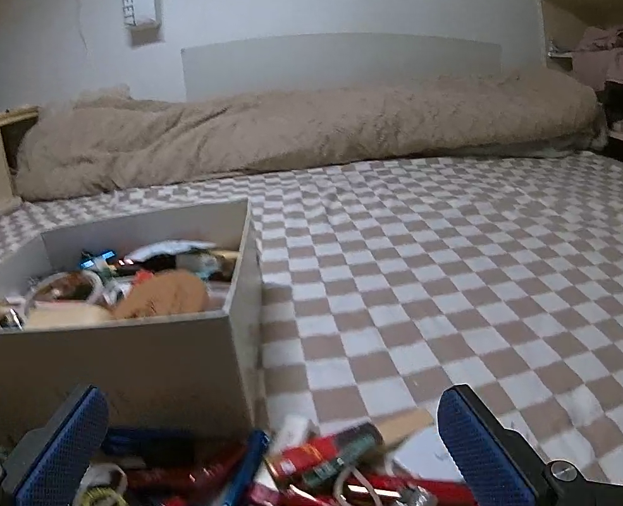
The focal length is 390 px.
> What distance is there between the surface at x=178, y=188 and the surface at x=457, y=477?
Around 94.2 centimeters
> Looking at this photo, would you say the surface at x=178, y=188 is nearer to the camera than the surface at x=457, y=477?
No
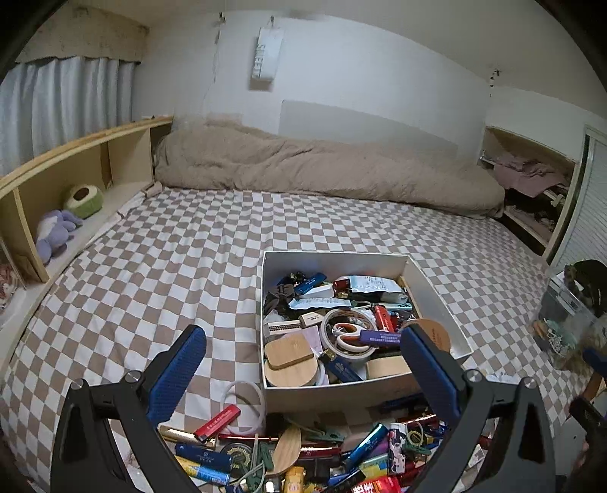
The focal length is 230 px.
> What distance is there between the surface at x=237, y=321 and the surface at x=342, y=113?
Around 116.5 centimeters
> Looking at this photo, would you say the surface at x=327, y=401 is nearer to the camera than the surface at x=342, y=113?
Yes
